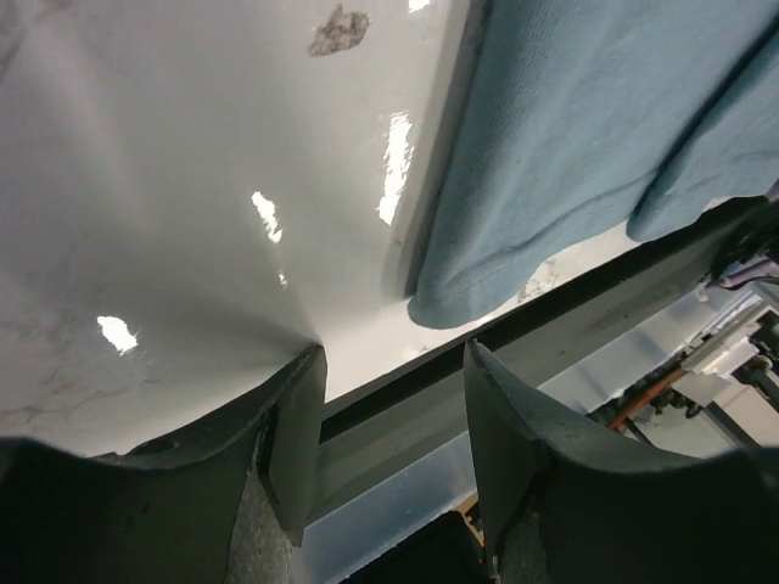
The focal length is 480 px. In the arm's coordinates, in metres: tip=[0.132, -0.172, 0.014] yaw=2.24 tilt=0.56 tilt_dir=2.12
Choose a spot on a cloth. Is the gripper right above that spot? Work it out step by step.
Cloth: pixel (588, 88)
Going straight down, the gripper lands at: (370, 324)
Gap right in the picture ≈ 0.064 m
Gap up in the picture ≈ 0.066 m
Picture right, in the arm's axes = (cos(yaw), sin(yaw)) = (cos(2.24), sin(2.24)) = (-0.620, 0.784)
Picture up, in the arm's axes = (-sin(yaw), cos(yaw)) = (-0.784, -0.620)
Move = gap right × picture right + gap up × picture up = 0.064 × (-0.620, 0.784) + 0.066 × (-0.784, -0.620) = (-0.091, 0.009) m
New position = tip + move = (0.132, -0.172) + (-0.091, 0.009) = (0.041, -0.163) m
Distance to move = √((-0.091)² + 0.009²) = 0.091 m
Lined up (within 0.02 m)? 0.091 ≥ 0.02, so no
